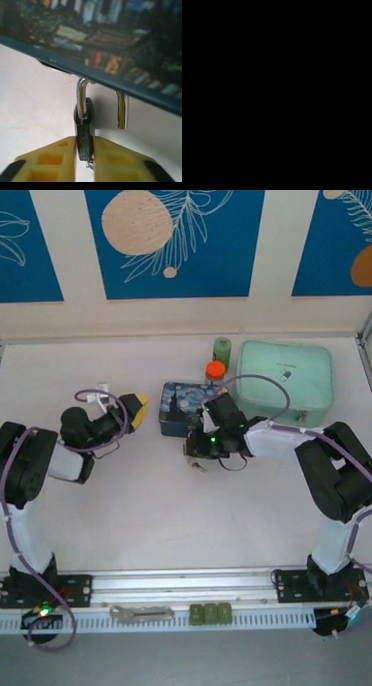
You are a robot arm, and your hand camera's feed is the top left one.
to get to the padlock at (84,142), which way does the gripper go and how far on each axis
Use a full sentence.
Relative to the gripper's fingertips, the padlock at (84,142) is positioned 0.0 inches left, 0.3 inches up and 0.2 inches back.
